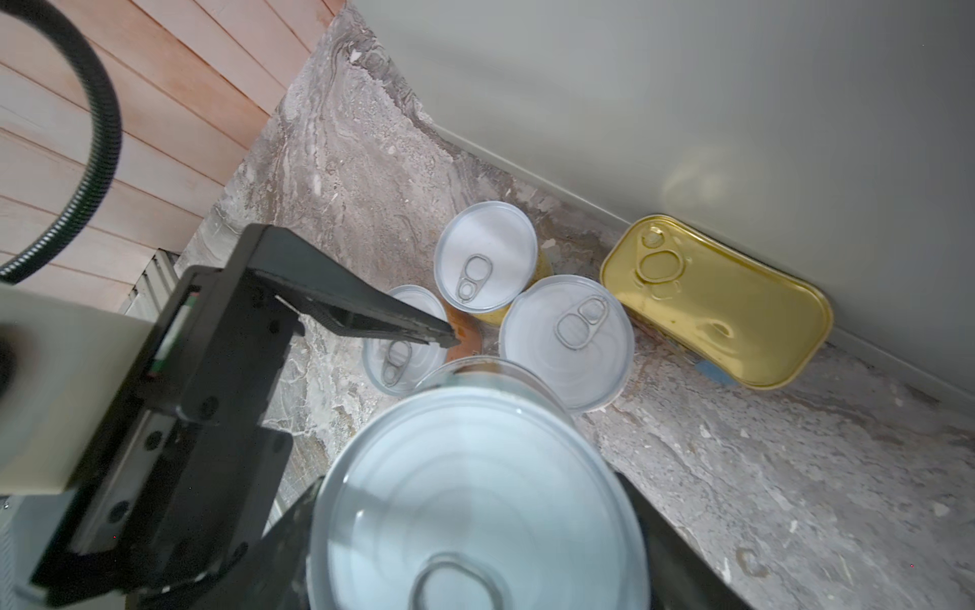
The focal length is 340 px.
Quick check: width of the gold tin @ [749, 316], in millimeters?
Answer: roughly 53 millimeters
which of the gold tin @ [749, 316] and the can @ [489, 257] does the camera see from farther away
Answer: the can
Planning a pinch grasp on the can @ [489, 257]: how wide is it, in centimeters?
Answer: roughly 7.5 centimeters
